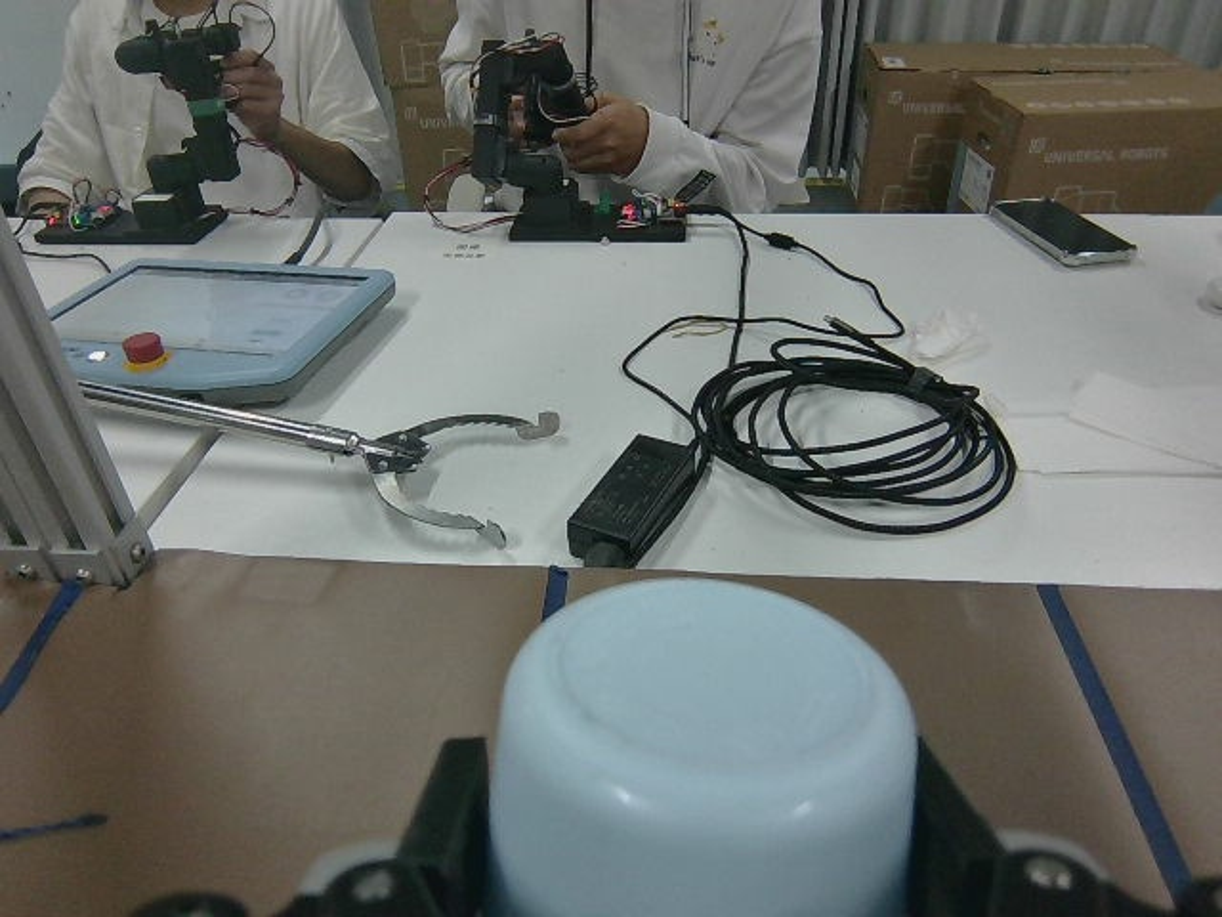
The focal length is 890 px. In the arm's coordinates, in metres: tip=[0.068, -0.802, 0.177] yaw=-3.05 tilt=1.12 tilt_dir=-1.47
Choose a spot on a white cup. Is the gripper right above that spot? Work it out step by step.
White cup: at (707, 744)
Going straight down, the gripper lands at: (680, 778)
Gap right in the image ≈ 0.002 m
Gap up in the image ≈ -0.024 m, ignoring height (the point only appears above the landing spot because of the viewpoint)
Image right, in the arm's axes = (cos(yaw), sin(yaw)) = (cos(-3.05), sin(-3.05)) = (-0.996, -0.091)
Image up, in the arm's axes = (-sin(yaw), cos(yaw)) = (0.091, -0.996)
Move = gap right * image right + gap up * image up = 0.002 * (-0.996, -0.091) + (-0.024) * (0.091, -0.996) = (-0.004, 0.024) m
New position = tip + move = (0.068, -0.802) + (-0.004, 0.024) = (0.064, -0.778) m
Length of the move = sqrt((-0.004)^2 + 0.024^2) = 0.024 m
Lined up (within 0.02 m)? 0.024 >= 0.02, so no
